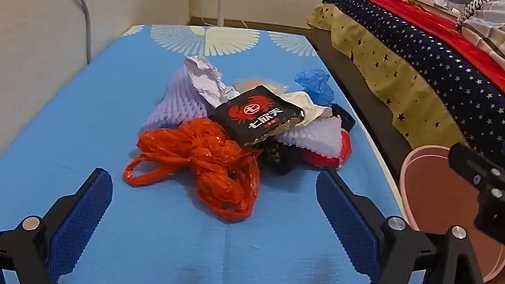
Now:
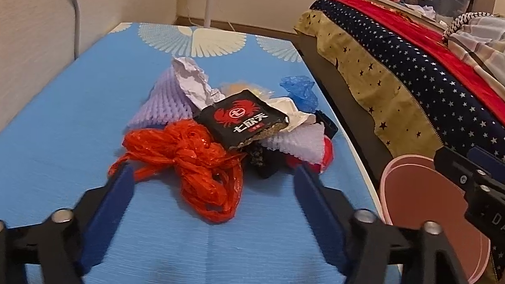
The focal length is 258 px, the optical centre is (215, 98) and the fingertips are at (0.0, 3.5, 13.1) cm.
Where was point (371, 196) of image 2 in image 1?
[391, 190]
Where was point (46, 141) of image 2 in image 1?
[61, 145]
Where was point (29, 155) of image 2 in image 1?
[44, 160]
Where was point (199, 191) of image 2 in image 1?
[214, 189]
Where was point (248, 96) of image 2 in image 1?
[263, 92]
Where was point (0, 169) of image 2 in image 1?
[15, 175]
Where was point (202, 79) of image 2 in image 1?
[215, 77]
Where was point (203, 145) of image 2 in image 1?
[218, 143]
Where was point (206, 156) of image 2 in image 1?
[221, 154]
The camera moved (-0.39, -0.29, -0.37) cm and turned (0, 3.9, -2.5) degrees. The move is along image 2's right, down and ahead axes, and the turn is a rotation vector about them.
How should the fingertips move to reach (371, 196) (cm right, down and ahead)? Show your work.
Match in image 1: (391, 190)
Lens distortion: too large to triangulate
Depth by eye ≈ 24.3 cm
Right of the camera ≈ 18.1 cm
Down from the camera ≈ 11.4 cm
Offset = (right, down, depth) − fingertips = (18.1, 11.4, 24.3) − (0.0, 3.5, 13.1) = (18.1, 7.9, 11.2) cm
Would the fingertips close on that exact spot? no
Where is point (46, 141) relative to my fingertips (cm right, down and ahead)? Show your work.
Match in image 1: (61, 145)
Lens distortion: too large to triangulate
Depth by eye ≈ 25.5 cm
Right of the camera ≈ -20.1 cm
Down from the camera ≈ 5.2 cm
Offset = (right, down, depth) − fingertips = (-20.1, 5.2, 25.5) − (0.0, 3.5, 13.1) = (-20.1, 1.7, 12.4) cm
Would the fingertips close on that exact spot? no
